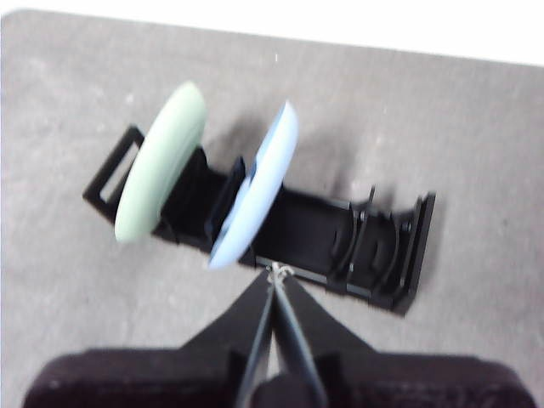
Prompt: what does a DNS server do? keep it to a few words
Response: Translates domain names to IP addresses.

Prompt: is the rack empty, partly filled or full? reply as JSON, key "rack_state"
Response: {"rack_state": "partly filled"}

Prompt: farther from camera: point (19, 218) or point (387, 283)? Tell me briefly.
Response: Point (19, 218) is further away.

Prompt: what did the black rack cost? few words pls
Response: Can't tell from the photo.

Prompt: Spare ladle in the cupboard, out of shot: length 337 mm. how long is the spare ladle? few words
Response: 337 mm

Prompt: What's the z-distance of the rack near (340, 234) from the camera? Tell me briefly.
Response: I'd estimate 18.6 in.

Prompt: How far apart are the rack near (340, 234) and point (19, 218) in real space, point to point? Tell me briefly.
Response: That's roughly 18.0 in.

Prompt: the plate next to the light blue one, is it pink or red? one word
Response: Green

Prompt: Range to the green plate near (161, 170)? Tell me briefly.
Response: Depth: 14.5 in.

